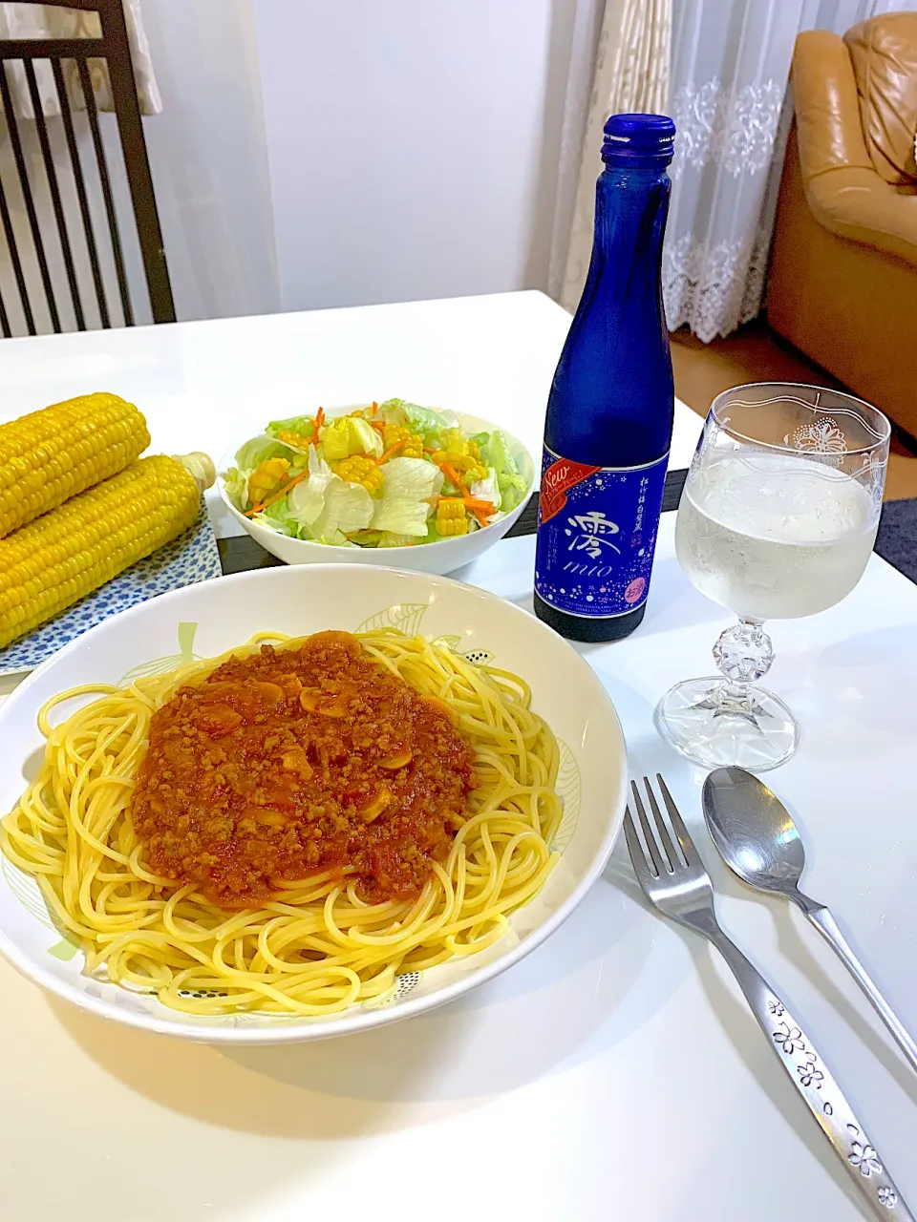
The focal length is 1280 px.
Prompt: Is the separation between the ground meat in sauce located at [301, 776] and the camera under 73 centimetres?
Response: yes

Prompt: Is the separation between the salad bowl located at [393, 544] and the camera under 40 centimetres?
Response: no

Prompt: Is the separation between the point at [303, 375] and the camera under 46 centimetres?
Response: no

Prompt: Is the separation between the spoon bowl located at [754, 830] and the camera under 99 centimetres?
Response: yes

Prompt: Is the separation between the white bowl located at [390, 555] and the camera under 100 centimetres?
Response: yes

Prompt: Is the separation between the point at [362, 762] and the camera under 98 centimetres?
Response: yes

